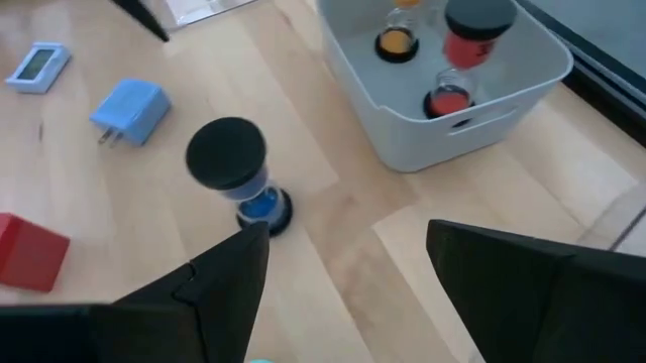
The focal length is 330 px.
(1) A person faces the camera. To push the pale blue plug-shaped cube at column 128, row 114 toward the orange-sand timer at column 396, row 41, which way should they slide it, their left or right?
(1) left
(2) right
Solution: (1)
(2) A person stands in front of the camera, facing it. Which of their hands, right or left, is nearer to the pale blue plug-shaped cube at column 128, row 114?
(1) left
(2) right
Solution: (2)
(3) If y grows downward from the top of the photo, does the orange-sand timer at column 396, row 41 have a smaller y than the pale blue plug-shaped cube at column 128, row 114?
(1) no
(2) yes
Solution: (2)
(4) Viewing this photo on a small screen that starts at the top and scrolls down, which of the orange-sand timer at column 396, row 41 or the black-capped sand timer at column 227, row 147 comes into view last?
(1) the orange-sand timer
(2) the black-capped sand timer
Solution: (2)
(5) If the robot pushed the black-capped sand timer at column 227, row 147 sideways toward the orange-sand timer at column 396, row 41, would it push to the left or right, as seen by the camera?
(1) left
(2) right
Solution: (2)
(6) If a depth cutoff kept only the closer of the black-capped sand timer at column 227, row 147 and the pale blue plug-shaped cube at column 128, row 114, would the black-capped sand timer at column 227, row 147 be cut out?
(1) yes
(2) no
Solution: (2)
